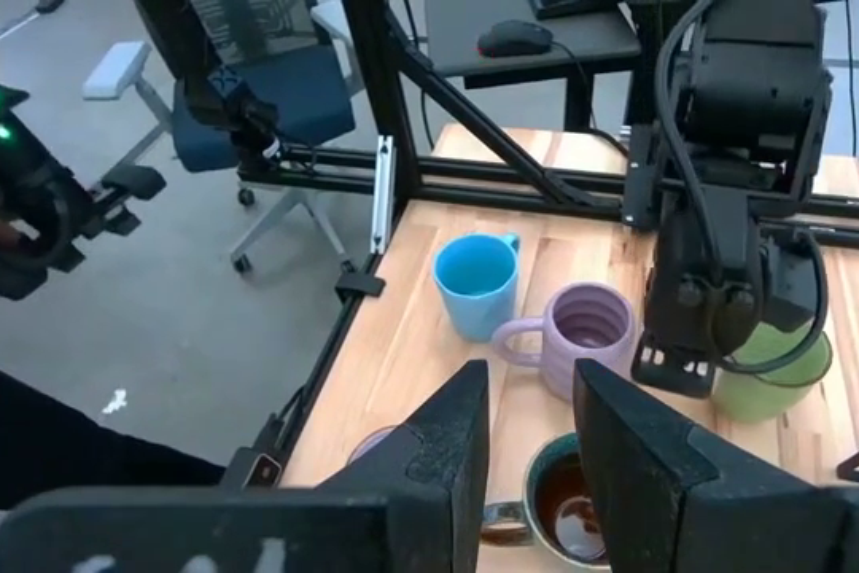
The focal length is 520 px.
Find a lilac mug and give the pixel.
column 587, row 325
